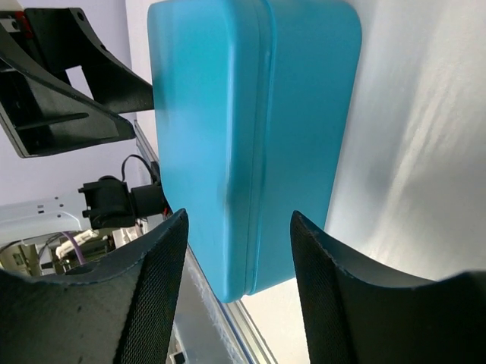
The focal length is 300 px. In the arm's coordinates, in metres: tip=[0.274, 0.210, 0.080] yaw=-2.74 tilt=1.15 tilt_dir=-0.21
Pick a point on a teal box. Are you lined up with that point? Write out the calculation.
Teal box: at (254, 75)
Where the gripper would land if lowered straight down: (255, 213)
Offset right in the picture ≈ 0.007 m
Offset up in the picture ≈ 0.068 m
Picture right, in the arm's axes = (cos(yaw), sin(yaw)) = (cos(-2.74), sin(-2.74)) = (-0.920, -0.391)
Picture up, in the arm's axes = (-sin(yaw), cos(yaw)) = (0.391, -0.920)
Move = offset right · picture right + offset up · picture up = 0.007 · (-0.920, -0.391) + 0.068 · (0.391, -0.920) = (0.020, -0.065) m
New position = tip + move = (0.274, 0.210) + (0.020, -0.065) = (0.294, 0.145) m
Distance to move = √(0.020² + (-0.065)²) = 0.068 m
Lined up (within 0.02 m)? 0.068 ≥ 0.02, so no
